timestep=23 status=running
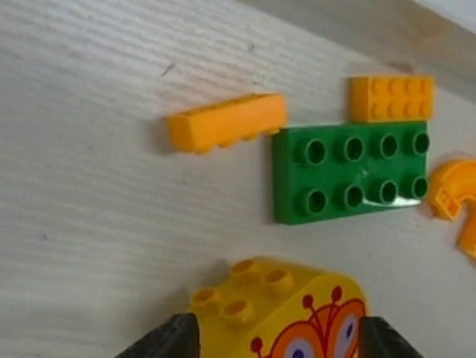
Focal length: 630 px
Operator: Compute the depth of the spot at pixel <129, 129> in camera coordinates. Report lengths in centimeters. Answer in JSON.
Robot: {"result_cm": 18.4}
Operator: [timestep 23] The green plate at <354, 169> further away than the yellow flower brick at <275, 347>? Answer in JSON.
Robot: {"result": true}
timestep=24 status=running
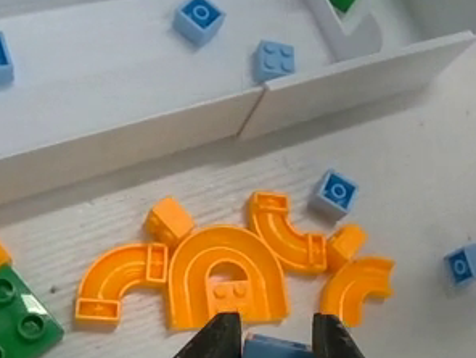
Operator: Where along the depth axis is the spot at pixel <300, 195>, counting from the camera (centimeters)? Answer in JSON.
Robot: {"result_cm": 28.3}
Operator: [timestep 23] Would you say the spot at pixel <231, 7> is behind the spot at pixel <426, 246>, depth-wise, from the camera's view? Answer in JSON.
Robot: {"result": false}
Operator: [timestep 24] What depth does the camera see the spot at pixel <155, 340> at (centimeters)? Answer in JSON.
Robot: {"result_cm": 23.7}
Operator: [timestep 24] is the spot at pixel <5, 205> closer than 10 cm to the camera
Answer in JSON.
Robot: {"result": false}
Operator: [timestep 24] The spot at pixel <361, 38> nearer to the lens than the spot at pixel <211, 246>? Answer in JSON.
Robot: {"result": false}
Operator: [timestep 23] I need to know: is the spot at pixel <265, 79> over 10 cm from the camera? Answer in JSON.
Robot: {"result": true}
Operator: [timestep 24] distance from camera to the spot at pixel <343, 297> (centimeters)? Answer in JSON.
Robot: {"result_cm": 26.0}
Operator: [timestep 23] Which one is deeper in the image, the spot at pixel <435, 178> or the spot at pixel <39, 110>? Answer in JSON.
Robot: {"result": "spot at pixel <435, 178>"}
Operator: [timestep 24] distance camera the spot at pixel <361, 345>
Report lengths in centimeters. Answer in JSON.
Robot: {"result_cm": 26.0}
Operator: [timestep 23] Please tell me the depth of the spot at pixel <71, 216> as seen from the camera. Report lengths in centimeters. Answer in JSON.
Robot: {"result_cm": 17.7}
